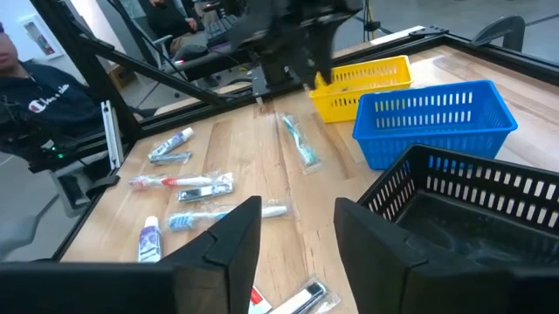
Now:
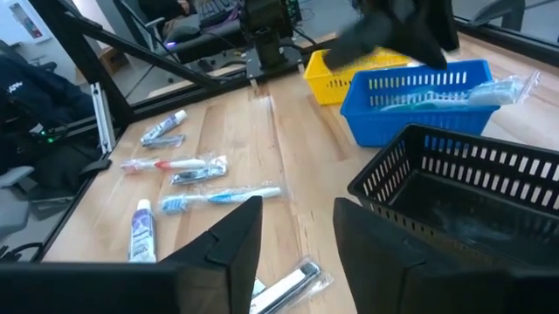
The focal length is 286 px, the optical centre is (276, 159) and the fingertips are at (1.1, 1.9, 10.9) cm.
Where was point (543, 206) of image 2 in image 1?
[550, 227]
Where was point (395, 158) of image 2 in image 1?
[399, 177]
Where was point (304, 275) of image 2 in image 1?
[310, 295]
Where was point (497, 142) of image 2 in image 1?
[500, 163]
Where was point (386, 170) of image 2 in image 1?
[391, 189]
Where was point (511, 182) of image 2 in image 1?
[516, 203]
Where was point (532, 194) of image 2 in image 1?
[538, 216]
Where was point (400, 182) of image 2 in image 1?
[405, 202]
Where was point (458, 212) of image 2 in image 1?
[464, 233]
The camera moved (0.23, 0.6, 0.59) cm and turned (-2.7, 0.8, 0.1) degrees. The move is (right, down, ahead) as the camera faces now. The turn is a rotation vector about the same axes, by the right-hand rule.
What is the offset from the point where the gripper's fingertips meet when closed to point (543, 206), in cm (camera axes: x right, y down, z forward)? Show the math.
Match in image 1: (550, 227)
Lens distortion: small
Without the rotation = (550, 227) rotated by (2.7, -0.8, -0.1) degrees = (540, 212)
Parallax in y = 212 - 206 = 6 px, too small to triangulate
Depth ≈ 22.6 cm
Right of the camera ≈ 21.4 cm
Down from the camera ≈ 3.8 cm
Offset = (right, down, depth) - fingertips = (21.4, 3.8, 22.6) - (1.1, 1.9, 10.9) = (20.3, 1.9, 11.7) cm
If I closed now, would that point be between the fingertips? no
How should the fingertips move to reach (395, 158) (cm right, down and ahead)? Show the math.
Match in image 1: (399, 177)
Lens distortion: small
Without the rotation = (399, 177) rotated by (2.7, -0.8, -0.1) degrees = (394, 163)
Parallax in y = 163 - 158 = 5 px, too small to triangulate
Depth ≈ 27.5 cm
Right of the camera = (x - centre x) · depth / focal length = (395 - 276) · 27.5 / 286 = 11.4 cm
Down from the camera = (y - centre y) · depth / focal length = (158 - 159) · 27.5 / 286 = -0.1 cm
Offset = (right, down, depth) - fingertips = (11.4, -0.1, 27.5) - (1.1, 1.9, 10.9) = (10.3, -2.0, 16.6) cm
If I closed now, would that point be between the fingertips? no
